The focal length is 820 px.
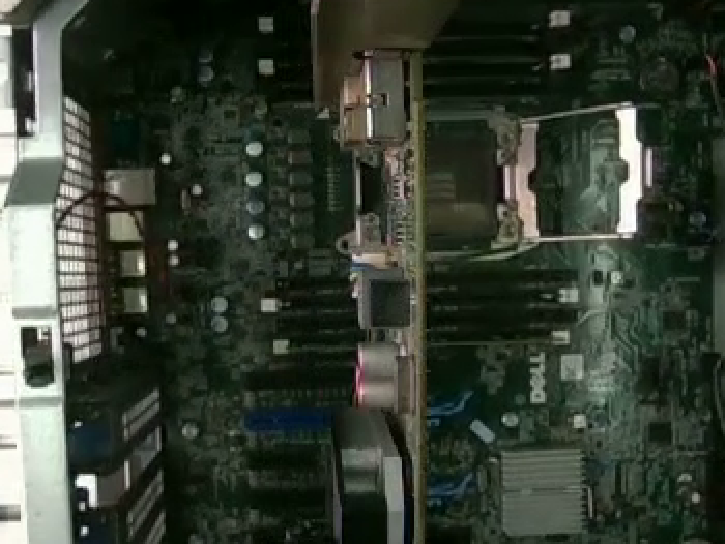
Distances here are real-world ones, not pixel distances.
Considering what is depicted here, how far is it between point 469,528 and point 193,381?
16.2 cm

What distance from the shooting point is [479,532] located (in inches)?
16.58

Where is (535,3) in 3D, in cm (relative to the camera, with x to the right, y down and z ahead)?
(8.6, -13.4, 41.9)

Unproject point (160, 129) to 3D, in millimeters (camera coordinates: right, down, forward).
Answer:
(-102, -72, 411)

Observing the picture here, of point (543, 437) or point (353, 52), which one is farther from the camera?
point (543, 437)

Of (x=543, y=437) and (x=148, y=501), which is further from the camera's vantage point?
(x=543, y=437)

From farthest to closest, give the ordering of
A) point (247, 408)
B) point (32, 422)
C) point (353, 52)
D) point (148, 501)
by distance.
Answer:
point (247, 408)
point (148, 501)
point (32, 422)
point (353, 52)

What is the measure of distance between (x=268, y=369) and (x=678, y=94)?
0.252 metres

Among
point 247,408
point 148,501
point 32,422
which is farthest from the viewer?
point 247,408

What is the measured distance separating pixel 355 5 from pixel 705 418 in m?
0.370

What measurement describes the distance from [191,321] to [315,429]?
84mm

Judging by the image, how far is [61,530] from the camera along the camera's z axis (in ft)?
0.856

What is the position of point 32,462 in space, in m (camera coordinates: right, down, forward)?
(-0.109, 0.063, 0.260)

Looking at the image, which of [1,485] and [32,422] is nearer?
[32,422]

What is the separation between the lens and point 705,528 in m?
0.429

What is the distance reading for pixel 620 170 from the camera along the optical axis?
1.253 feet

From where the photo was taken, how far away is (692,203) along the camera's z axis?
42.8cm

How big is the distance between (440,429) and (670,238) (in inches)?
6.04

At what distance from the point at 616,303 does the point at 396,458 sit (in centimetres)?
31.5

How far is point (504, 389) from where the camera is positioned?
422mm

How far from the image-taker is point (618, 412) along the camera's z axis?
0.426 metres

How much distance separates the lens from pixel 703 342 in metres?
0.430

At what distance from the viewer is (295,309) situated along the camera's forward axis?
0.410 meters
